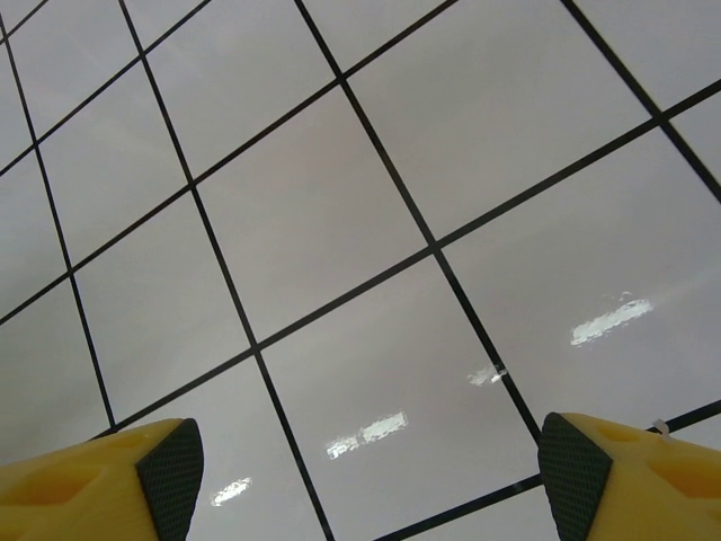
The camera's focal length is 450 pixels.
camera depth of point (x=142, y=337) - 24.4 cm.
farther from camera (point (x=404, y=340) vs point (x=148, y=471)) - Point (x=404, y=340).
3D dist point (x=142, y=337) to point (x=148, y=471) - 19.0 cm.
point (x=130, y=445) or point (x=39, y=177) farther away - Point (x=39, y=177).
